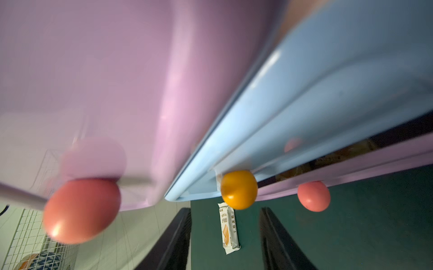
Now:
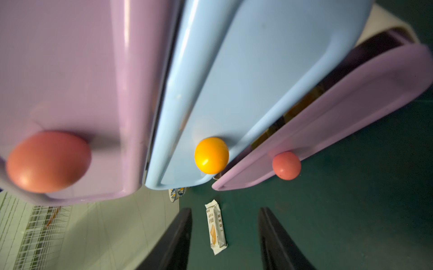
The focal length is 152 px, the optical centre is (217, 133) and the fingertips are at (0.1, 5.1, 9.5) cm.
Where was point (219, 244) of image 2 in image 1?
[231, 245]
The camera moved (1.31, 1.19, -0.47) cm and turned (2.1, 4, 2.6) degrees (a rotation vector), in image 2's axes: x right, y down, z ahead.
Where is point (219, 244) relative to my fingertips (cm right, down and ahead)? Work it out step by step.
Same point in image 1: (231, 245)
Lens distortion: small
With the camera's turn undone = (231, 245) rotated by (-2.1, -4, -2.6) degrees = (226, 253)
Disparity in y = 253 - 244 = 9 px, too small to triangulate
Depth by eye ≈ 27.5 cm
Right of the camera ≈ 0.3 cm
Down from the camera ≈ 18.8 cm
Offset = (right, down, depth) - fingertips = (0.3, 18.8, 27.5) - (0.1, 5.1, 9.5) = (0.2, 13.7, 18.0) cm
Would closing now pinch that exact spot? no
